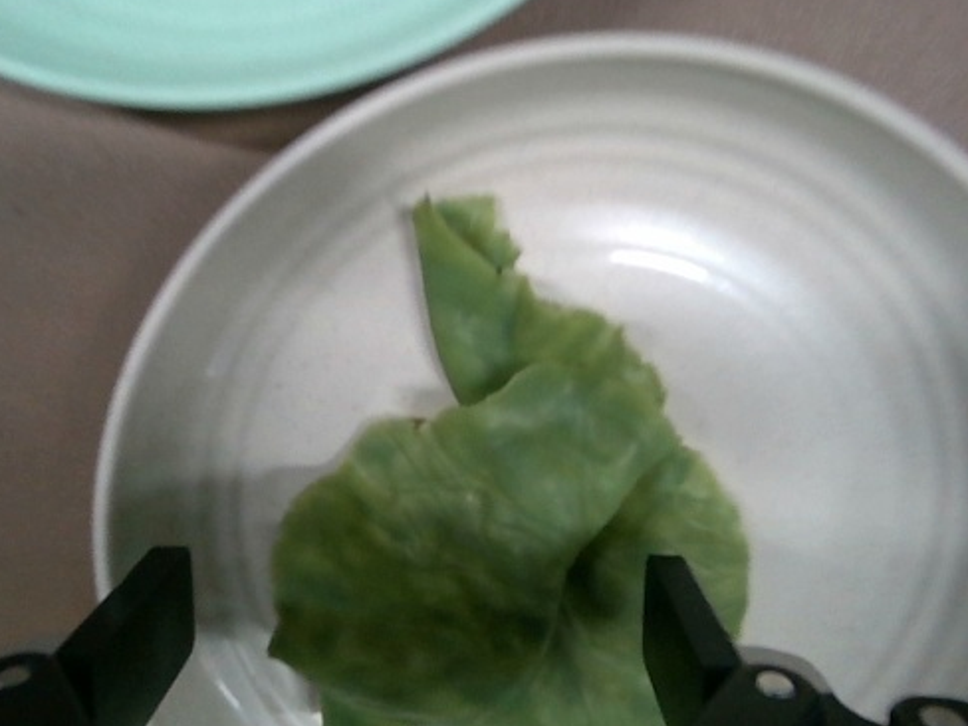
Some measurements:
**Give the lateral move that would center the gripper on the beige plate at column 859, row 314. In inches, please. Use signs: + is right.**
3.6

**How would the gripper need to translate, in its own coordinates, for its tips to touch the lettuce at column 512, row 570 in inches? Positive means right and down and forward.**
0.7, -0.5, -0.6

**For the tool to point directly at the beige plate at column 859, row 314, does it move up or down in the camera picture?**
up

